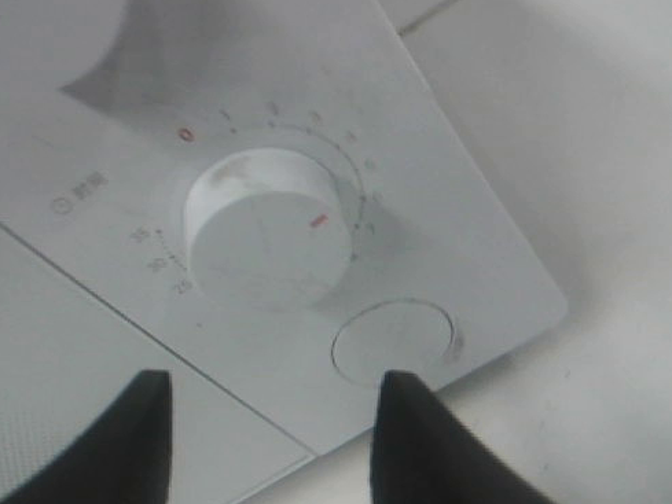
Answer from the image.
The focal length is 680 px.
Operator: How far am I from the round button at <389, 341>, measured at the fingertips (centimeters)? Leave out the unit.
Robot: 8.2
